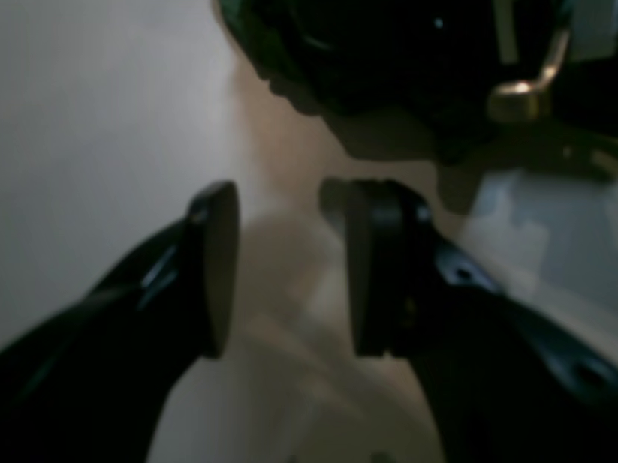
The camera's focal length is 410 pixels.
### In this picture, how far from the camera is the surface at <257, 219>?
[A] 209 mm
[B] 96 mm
[A] 209 mm

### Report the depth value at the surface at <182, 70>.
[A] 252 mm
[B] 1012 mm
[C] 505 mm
[A] 252 mm

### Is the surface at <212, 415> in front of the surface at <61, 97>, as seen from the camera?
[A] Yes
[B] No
[A] Yes

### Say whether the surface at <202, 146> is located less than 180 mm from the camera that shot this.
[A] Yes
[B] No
[B] No

